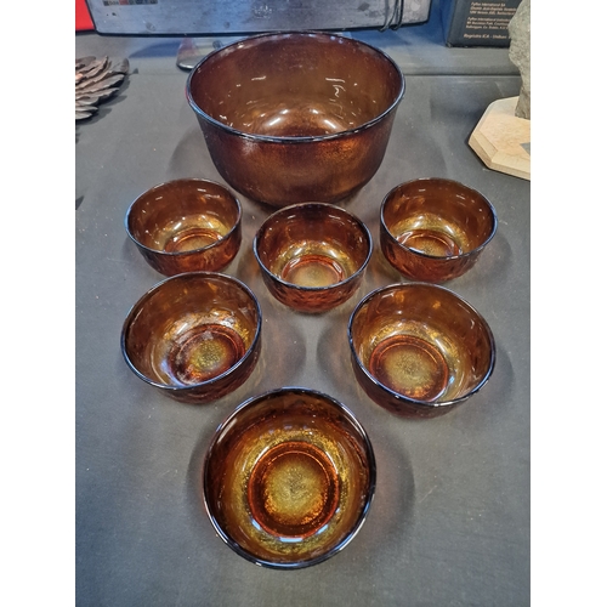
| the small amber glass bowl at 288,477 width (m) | 0.126 |
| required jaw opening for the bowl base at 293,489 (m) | 0.068 |
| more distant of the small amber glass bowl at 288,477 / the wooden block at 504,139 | wooden block |
